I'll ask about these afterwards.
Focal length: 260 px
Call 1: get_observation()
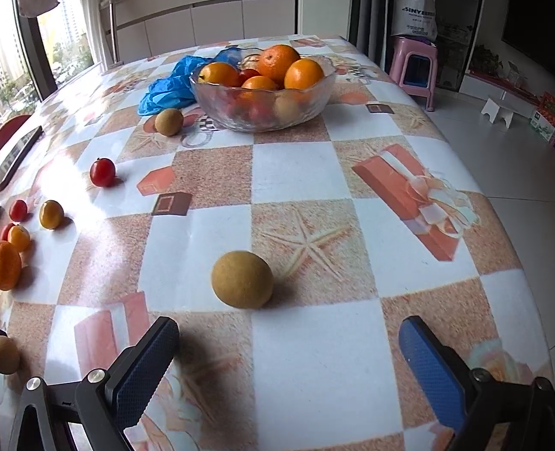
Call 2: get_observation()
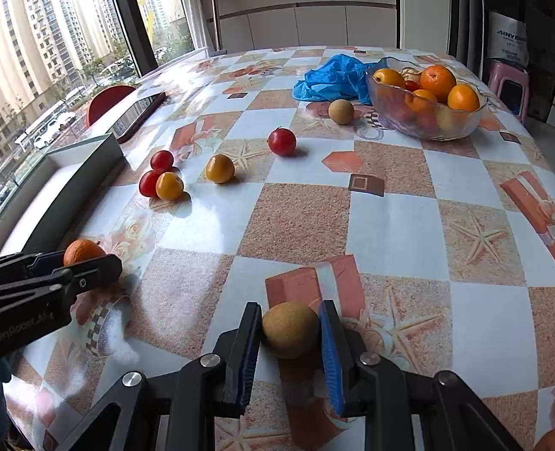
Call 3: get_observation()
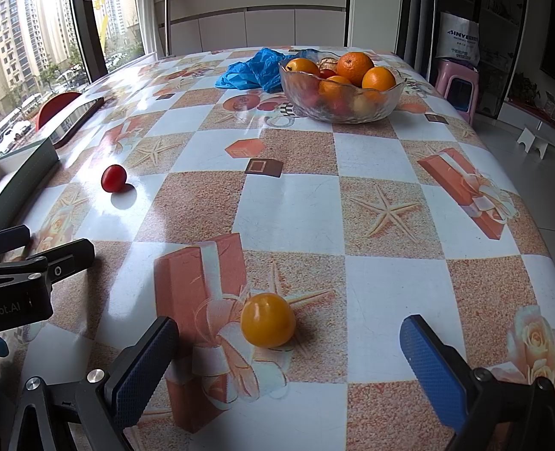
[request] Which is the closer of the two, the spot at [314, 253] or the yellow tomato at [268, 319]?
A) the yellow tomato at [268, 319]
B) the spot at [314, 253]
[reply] A)
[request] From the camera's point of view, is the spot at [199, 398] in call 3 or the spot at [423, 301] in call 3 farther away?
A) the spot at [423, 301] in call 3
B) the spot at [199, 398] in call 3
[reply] A)
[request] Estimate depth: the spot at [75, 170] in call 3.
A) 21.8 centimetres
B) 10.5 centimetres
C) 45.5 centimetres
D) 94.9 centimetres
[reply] A)
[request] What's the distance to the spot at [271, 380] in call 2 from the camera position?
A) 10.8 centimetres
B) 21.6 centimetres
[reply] A)
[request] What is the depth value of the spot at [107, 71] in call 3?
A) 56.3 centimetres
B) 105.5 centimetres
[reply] B)
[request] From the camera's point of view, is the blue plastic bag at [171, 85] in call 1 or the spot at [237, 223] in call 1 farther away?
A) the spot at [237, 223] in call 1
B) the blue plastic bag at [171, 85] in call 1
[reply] B)
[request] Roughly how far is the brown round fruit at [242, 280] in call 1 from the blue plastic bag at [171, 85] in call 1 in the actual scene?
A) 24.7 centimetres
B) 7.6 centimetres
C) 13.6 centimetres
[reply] A)
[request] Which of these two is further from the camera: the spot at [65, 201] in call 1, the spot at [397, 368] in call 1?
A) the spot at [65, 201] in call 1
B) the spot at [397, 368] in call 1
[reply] A)
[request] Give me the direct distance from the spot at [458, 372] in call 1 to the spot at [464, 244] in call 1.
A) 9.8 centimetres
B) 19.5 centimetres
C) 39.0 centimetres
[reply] A)
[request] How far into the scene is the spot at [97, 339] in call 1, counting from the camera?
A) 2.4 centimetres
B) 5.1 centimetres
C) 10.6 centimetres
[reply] C)
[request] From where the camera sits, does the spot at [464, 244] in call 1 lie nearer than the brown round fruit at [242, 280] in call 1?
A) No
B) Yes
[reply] A)
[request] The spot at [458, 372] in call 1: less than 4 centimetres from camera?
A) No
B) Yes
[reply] A)
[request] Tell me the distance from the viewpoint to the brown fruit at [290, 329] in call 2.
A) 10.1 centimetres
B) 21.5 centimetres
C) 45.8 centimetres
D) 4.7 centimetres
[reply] A)
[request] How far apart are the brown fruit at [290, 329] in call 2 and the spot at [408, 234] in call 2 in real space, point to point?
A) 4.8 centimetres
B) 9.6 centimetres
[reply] B)
